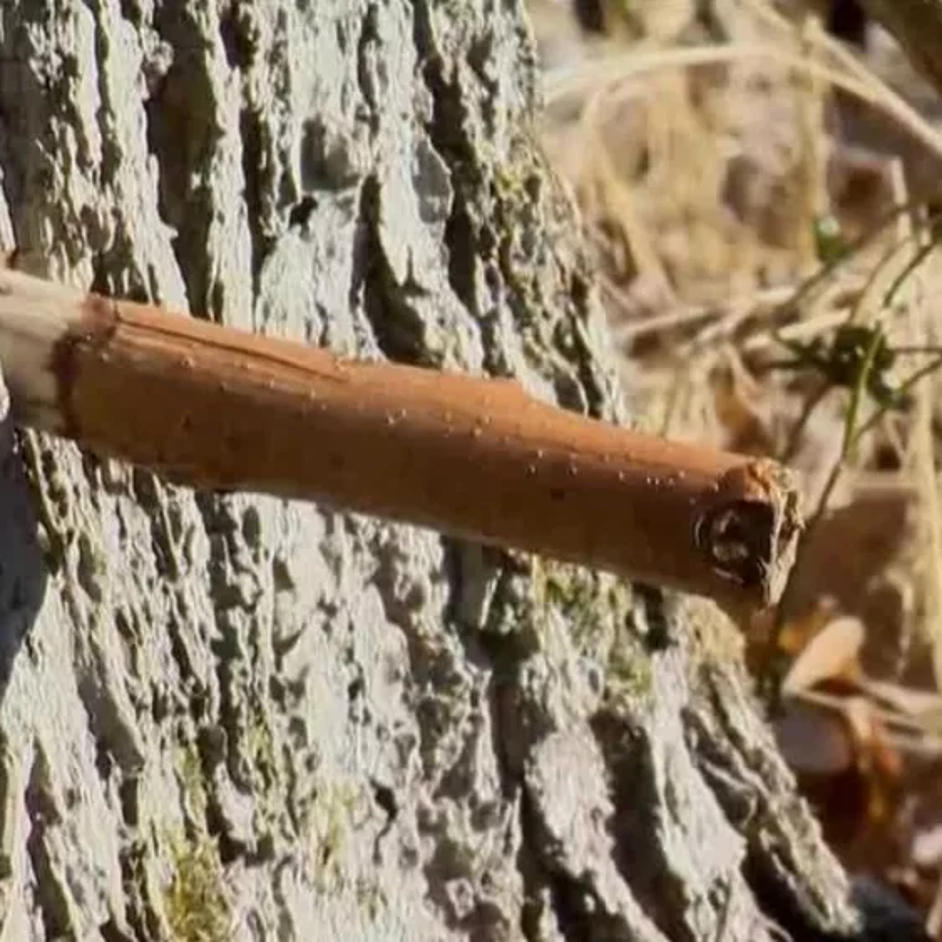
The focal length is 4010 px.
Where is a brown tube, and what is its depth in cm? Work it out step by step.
Location: (389, 444)
Endpoints: (0, 343), (790, 544)
Size in the image = √((790 − 0)² + (544 − 343)²) = 815 px
True size ≈ 9.5 cm
Distance from the camera = focal length × true size ÷ size in the image = 4010 × 9.5 ÷ 815 = 46.7 cm
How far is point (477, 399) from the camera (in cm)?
46.6
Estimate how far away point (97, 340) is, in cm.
48.7
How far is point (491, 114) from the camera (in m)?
0.585
